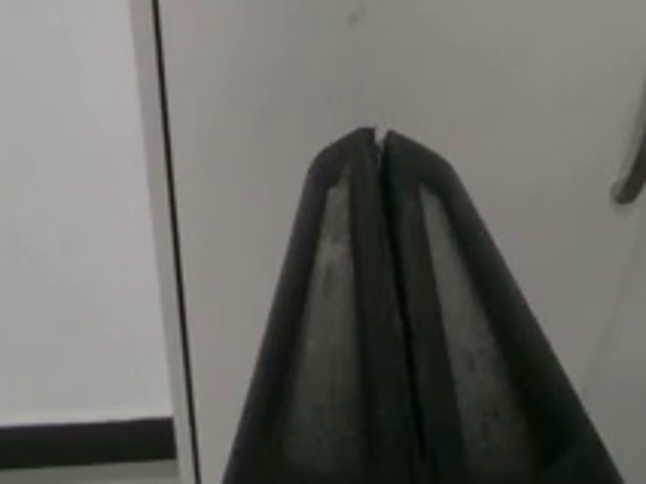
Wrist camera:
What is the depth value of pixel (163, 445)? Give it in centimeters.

about 97.9 centimeters

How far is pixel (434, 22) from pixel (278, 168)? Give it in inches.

about 3.5 inches

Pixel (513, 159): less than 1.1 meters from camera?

yes

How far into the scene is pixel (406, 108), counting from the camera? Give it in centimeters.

about 41.0 centimeters

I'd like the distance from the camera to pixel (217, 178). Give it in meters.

about 0.421 meters

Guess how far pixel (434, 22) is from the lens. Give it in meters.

about 0.384 meters

